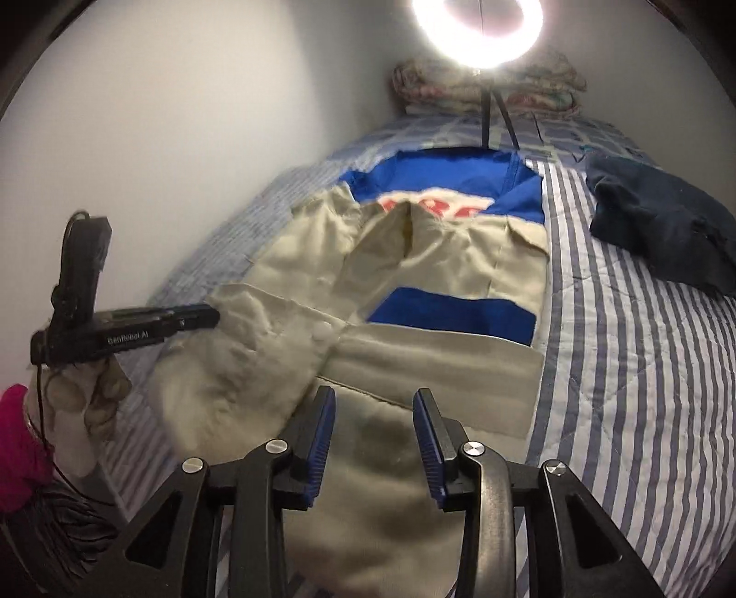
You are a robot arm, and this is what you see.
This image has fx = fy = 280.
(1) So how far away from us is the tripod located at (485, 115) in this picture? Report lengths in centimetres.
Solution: 47.6 cm, roughly.
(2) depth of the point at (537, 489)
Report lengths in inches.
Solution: Looks like 2.4 in.
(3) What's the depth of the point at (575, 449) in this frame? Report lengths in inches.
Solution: The depth is 5.4 in.
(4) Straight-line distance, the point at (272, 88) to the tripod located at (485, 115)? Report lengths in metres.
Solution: The distance is about 0.512 m.
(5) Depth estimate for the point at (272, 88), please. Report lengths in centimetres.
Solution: 49.5 cm or so.
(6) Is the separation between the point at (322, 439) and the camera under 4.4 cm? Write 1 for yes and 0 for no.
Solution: 0
